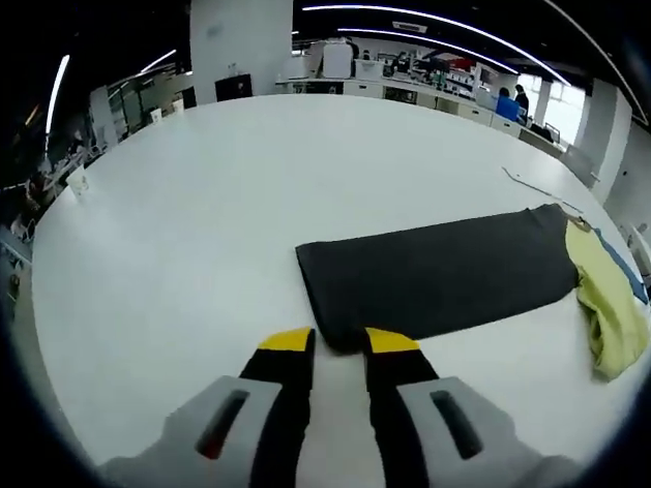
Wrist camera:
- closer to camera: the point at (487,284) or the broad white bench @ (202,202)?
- the point at (487,284)
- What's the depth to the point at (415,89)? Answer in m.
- 1.681 m
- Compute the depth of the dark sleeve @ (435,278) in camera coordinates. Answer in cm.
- 14.9 cm
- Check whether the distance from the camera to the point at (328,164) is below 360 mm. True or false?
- true
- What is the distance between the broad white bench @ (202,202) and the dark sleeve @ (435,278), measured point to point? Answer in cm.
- 25.2 cm
